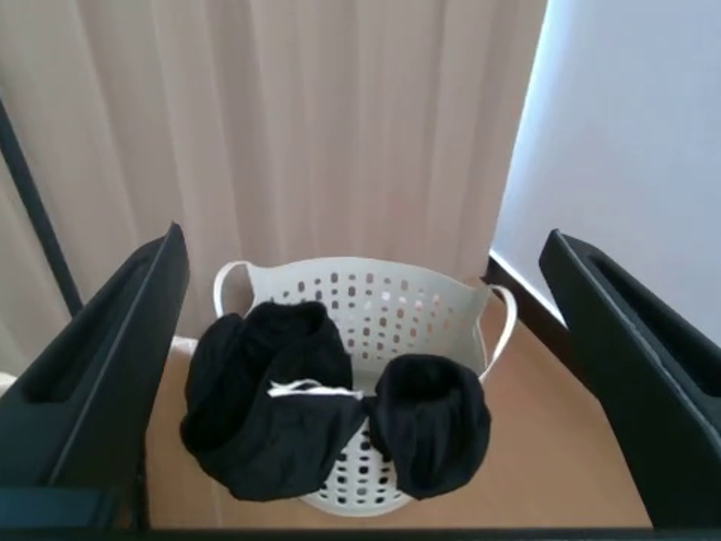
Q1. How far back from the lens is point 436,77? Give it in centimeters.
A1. 101.5 centimeters.

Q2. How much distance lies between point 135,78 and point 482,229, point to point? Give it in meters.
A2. It comes to 0.891 meters.

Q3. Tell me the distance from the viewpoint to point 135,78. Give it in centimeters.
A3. About 80.5 centimeters.

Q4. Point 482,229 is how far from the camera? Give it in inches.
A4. It's about 51.6 inches away.

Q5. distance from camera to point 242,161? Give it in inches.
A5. 38.0 inches from the camera.

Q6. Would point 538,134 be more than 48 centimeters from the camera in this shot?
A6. Yes

